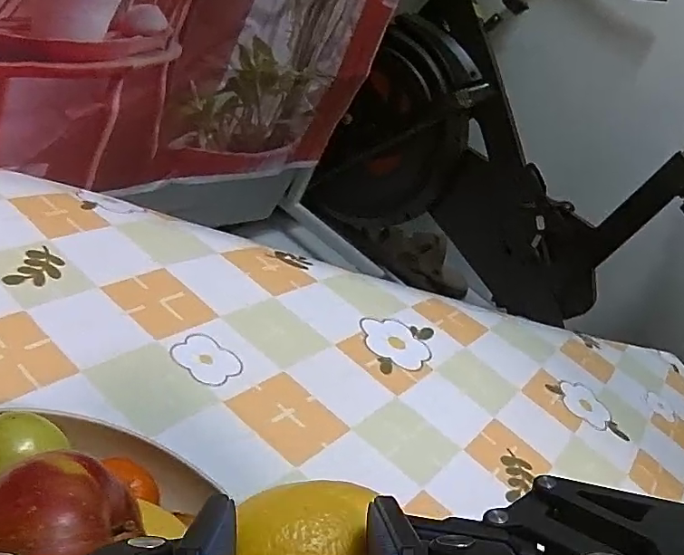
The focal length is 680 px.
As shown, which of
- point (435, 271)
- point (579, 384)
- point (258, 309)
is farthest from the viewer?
point (435, 271)

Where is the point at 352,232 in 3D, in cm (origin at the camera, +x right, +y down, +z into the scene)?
(2.5, -10.4, 156.3)

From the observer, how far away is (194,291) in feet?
1.41

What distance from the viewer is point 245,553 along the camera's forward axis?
6.17 inches

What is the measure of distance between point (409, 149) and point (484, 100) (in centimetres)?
19.7

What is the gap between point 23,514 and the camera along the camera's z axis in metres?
0.15

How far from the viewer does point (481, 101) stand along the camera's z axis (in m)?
1.32

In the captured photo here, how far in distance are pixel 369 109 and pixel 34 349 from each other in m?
1.20

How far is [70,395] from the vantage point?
315 millimetres

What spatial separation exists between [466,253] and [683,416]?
2.931ft

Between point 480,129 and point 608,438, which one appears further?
point 480,129

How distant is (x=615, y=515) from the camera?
202mm

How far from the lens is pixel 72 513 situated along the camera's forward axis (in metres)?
0.15

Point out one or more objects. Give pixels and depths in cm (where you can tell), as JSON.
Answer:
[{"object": "exercise bike", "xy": [531, 180], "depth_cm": 114.4}, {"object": "green fruit", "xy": [13, 444]}, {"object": "red apple", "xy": [44, 511], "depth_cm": 15.1}]

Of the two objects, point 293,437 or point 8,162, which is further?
point 8,162

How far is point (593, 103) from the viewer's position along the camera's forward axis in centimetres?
144.7

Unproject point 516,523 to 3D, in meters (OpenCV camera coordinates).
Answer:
(0.056, 0.075, 0.197)

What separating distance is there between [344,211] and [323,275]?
40.30 inches
